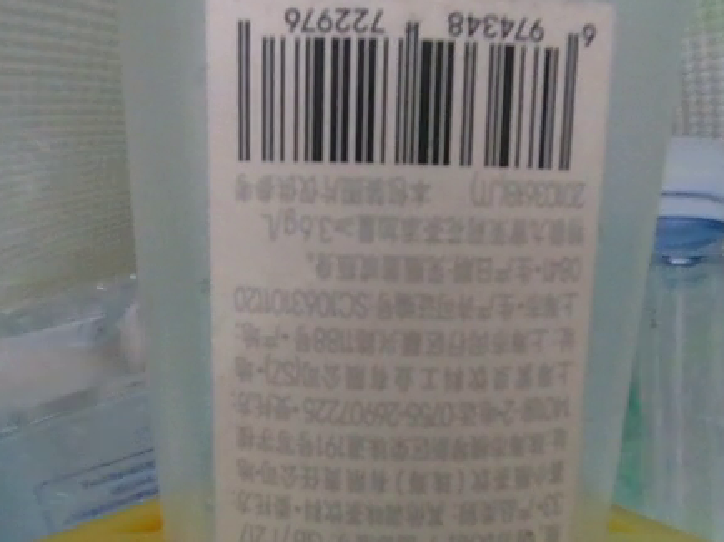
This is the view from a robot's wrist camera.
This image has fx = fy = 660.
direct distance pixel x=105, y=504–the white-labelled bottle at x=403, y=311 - 9.5 centimetres
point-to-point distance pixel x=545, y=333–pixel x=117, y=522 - 5.8 centimetres
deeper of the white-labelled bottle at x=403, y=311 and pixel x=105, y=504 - pixel x=105, y=504
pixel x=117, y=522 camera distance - 7.9 centimetres
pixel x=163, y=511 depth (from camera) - 6.3 centimetres
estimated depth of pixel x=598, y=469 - 6.0 centimetres
